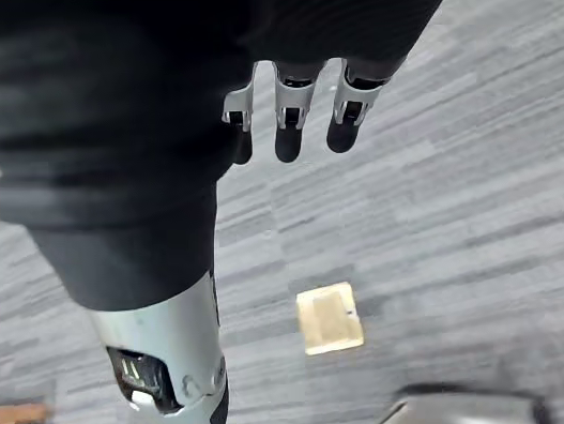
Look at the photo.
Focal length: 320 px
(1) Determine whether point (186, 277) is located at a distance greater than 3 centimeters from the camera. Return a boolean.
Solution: true
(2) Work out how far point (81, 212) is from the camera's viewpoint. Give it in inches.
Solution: approx. 2.1 inches
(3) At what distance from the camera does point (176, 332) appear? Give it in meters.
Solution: approx. 0.073 meters
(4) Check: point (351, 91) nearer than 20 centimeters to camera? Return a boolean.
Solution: true
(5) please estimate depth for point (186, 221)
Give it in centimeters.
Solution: approx. 6.4 centimeters
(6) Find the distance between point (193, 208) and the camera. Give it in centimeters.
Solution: approx. 6.5 centimeters
